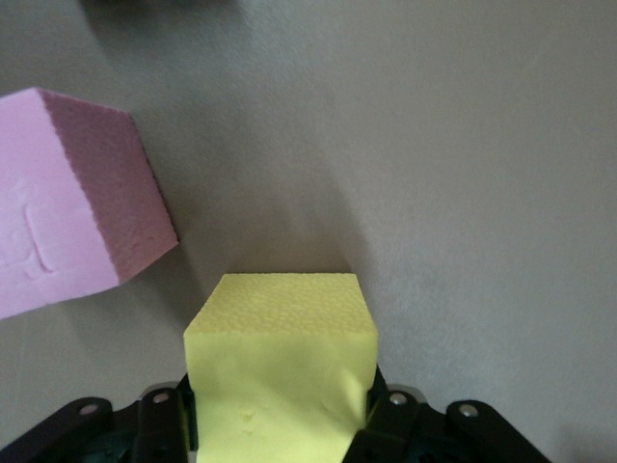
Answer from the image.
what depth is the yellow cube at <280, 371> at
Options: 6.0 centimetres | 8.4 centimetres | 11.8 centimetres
11.8 centimetres
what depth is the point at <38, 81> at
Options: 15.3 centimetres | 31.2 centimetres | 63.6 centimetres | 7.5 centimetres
15.3 centimetres
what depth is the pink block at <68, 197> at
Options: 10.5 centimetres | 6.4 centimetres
10.5 centimetres
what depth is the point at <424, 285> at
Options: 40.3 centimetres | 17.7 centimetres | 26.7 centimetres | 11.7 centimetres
17.7 centimetres
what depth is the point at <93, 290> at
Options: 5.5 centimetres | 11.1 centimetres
11.1 centimetres
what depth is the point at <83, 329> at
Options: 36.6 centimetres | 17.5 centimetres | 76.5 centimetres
17.5 centimetres
